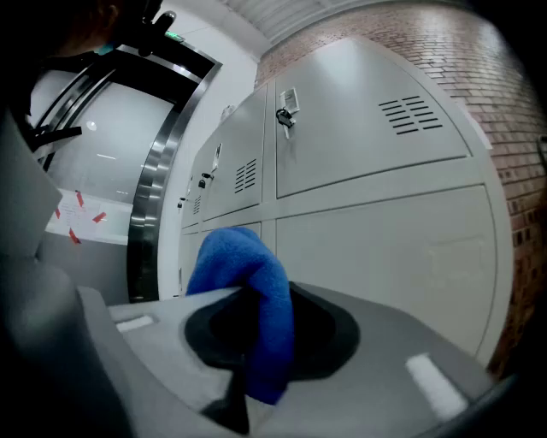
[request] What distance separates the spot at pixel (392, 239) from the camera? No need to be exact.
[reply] 9 cm
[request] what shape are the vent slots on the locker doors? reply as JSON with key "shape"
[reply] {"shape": "thin elongated slots"}
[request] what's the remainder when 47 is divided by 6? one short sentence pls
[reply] The remainder is 5.
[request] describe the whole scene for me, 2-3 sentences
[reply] A wide fisheye view shows a gripper holding a blue cloth in front of a bank of grey metal lockers. A brick surface is on the right, and a dark-framed glass door with red marks on it is on the left.
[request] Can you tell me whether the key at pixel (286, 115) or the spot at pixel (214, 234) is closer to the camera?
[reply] The spot at pixel (214, 234)
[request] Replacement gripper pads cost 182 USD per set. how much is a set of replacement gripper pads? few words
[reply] 182 USD per set
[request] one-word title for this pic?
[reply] Lockers
